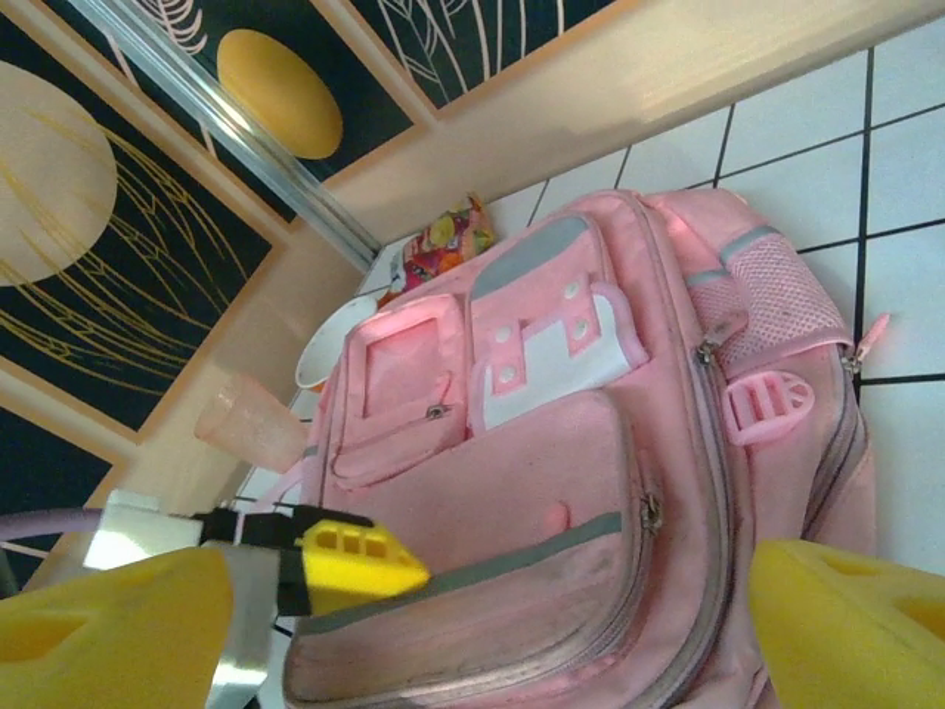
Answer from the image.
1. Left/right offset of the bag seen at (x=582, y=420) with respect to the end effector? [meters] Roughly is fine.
0.05m right to line up with the bag seen at (x=582, y=420).
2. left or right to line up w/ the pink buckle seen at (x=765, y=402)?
I'm going with right.
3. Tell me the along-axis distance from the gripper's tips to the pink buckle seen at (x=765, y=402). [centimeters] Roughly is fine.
16cm ahead.
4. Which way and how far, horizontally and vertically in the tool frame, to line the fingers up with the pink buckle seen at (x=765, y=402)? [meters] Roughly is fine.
The in-plane displacement from the gripper axis to the pink buckle seen at (x=765, y=402) amounts to 0.13m right and 0.06m down.
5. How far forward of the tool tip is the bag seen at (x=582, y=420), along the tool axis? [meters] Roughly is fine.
0.18m ahead.
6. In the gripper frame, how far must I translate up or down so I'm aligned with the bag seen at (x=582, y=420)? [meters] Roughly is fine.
The up/down offset of the bag seen at (x=582, y=420) from the tool axis, in the gripper's frame, is 0.09m down.
